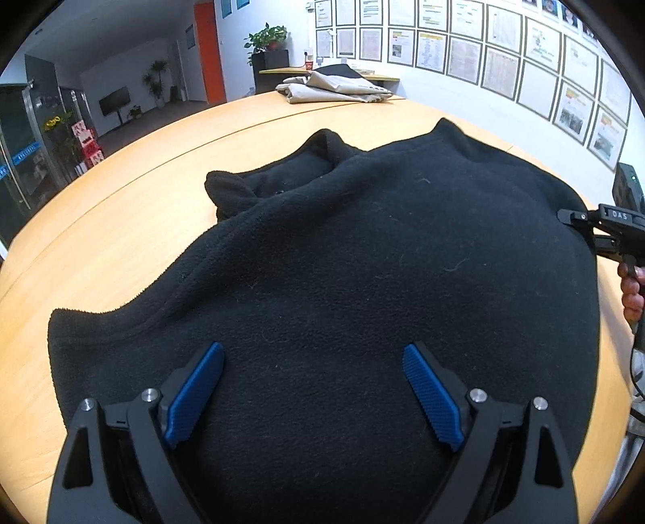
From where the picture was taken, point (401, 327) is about 13.1 centimeters away.
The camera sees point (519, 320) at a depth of 12.3 centimeters.
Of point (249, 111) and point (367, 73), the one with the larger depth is point (367, 73).
